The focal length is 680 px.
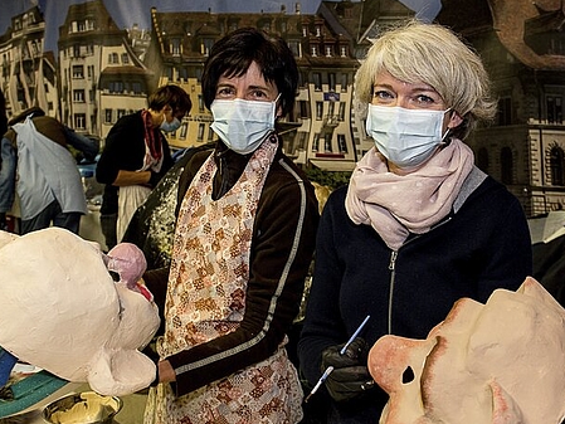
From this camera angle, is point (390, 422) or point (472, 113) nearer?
point (390, 422)

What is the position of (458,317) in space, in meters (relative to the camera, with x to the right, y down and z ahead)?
(0.25, 0.15, 0.97)

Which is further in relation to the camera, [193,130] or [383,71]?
[193,130]

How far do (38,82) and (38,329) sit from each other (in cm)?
530

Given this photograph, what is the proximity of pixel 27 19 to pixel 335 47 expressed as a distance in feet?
12.7

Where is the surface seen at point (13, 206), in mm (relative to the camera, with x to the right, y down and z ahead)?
(-1816, -38, 4840)

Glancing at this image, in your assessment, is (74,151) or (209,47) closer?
(209,47)

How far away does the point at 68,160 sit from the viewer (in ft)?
14.0

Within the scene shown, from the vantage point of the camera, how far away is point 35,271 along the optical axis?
1.19m

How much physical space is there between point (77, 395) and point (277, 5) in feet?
7.73

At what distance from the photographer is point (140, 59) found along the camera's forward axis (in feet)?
14.8

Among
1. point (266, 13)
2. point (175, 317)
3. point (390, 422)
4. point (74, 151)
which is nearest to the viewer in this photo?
point (390, 422)

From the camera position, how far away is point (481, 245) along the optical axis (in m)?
1.18

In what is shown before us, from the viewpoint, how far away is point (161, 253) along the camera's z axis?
2874 millimetres

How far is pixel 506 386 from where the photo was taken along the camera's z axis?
2.87 feet

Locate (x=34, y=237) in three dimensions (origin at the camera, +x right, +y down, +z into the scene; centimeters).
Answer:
(-43, 4, 125)

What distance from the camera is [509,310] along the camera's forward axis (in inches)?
35.6

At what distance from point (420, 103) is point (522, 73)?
1385mm

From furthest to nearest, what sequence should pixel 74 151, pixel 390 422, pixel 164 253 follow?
pixel 74 151 → pixel 164 253 → pixel 390 422

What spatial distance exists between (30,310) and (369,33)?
2212mm

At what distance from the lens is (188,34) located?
4074mm

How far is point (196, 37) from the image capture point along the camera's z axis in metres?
4.02

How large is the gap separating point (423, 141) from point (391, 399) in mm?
524
